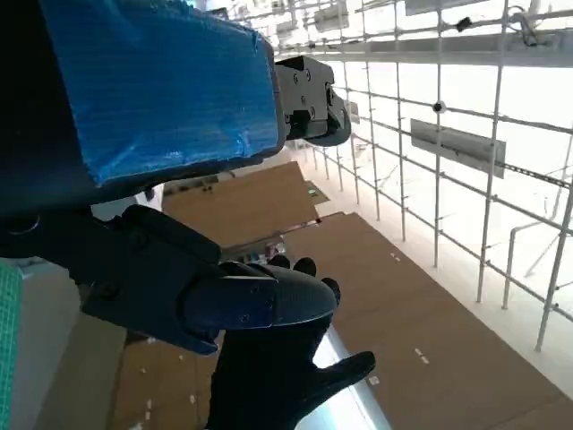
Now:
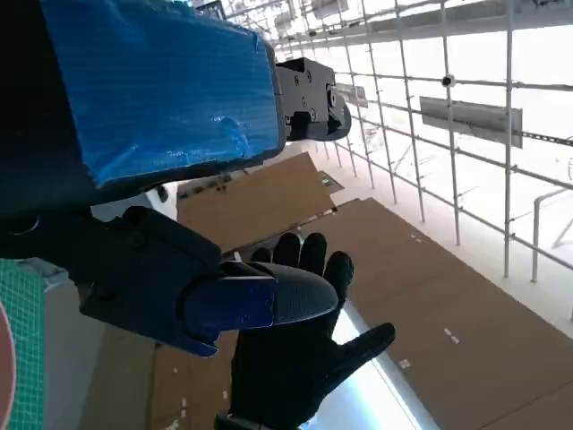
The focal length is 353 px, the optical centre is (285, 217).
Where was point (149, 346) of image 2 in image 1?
[120, 343]
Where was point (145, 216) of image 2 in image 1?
on the gripper
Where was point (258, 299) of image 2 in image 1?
moved
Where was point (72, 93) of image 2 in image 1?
on the gripper
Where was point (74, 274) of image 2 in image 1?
on the gripper
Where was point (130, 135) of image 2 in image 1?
on the gripper
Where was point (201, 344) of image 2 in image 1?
on the gripper
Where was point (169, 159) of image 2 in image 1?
on the gripper
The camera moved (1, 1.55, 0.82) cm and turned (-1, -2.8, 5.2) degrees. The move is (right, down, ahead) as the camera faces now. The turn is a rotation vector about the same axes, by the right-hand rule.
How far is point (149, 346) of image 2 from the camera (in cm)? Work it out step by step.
Match in image 1: (120, 343)
Lens distortion: small
Corrected for the turn = (120, 343) rotated by (1, 2.8, -5.2) degrees = (153, 347)
Disparity in x = 153 - 149 = 4 px, too small to triangulate
Estimated depth ~ 209.3 cm
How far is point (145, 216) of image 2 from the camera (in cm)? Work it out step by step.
Match in image 1: it moves with the camera, so can't triangulate
Estimated depth ~ 7.8 cm
